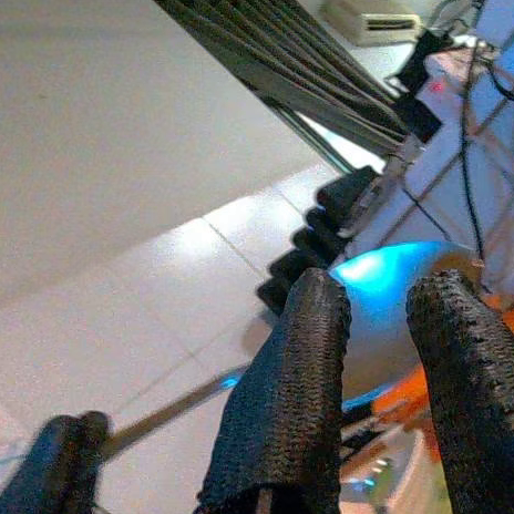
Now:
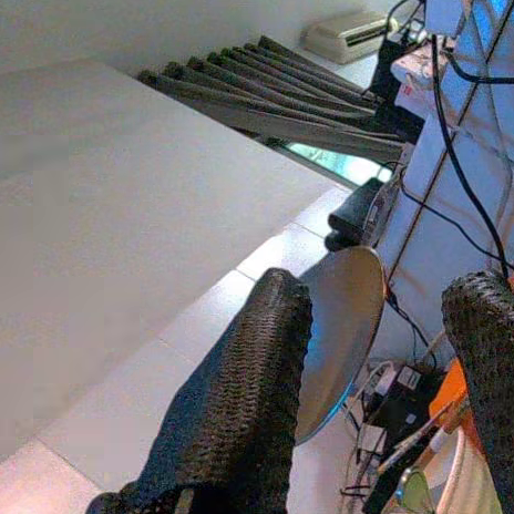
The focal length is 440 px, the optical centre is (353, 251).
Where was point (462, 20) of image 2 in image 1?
[513, 34]
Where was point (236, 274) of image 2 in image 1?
[202, 223]
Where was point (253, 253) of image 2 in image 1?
[223, 206]
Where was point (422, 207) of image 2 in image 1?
[415, 206]
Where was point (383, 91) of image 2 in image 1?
[410, 81]
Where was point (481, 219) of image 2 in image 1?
[471, 234]
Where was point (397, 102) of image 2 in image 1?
[419, 97]
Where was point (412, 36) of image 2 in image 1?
[452, 35]
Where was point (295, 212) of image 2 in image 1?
[275, 177]
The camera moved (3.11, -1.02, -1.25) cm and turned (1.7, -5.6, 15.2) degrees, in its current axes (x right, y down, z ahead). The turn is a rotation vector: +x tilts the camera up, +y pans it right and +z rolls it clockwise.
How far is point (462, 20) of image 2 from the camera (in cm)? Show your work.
Match in image 1: (513, 34)
Lens distortion: small
With the camera's turn undone = (513, 34) rotated by (-1.7, 5.6, -15.2) degrees = (497, 2)
Disparity in x = 497 − 462 = 35 px
Pixels from centre = 497 − 353 = 144 px
Depth = (focal length × move right − pixels from centre × move ahead) / disparity = (440 × 3.11 − 144 × (-1.25)) / 35 = (1368.4 − (-180)) / 35 = 1548.4 / 35 = 44.2 cm
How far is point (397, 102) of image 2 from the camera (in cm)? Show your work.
Match in image 1: (419, 97)
Lens distortion: small
With the camera's turn undone = (419, 97) rotated by (-1.7, 5.6, -15.2) degrees = (421, 92)
Disparity in x = 421 − 397 = 24 px
Pixels from centre = 421 − 353 = 68 px
Depth = (focal length × move right − pixels from centre × move ahead) / disparity = (440 × 3.11 − 68 × (-1.25)) / 24 = (1368.4 − (-85)) / 24 = 1453.4 / 24 = 60.6 cm
